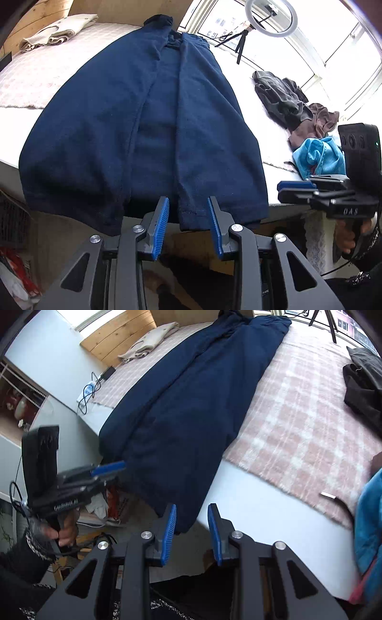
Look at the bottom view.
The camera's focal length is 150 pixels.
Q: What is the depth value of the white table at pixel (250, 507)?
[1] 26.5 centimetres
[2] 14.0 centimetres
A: [2] 14.0 centimetres
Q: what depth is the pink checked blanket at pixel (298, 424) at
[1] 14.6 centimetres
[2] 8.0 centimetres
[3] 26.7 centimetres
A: [1] 14.6 centimetres
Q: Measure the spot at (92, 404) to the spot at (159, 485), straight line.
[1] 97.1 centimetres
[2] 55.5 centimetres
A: [2] 55.5 centimetres
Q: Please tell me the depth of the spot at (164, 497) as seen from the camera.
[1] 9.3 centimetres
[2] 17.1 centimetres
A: [2] 17.1 centimetres
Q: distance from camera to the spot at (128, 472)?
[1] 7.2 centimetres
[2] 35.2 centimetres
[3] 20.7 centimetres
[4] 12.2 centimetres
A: [3] 20.7 centimetres
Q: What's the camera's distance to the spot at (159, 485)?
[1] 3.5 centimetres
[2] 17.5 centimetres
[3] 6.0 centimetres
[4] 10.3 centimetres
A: [2] 17.5 centimetres
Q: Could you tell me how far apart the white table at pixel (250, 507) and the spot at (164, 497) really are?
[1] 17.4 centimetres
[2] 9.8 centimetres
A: [2] 9.8 centimetres
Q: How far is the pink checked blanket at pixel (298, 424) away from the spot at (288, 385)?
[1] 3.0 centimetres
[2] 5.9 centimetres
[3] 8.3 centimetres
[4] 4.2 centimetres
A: [3] 8.3 centimetres
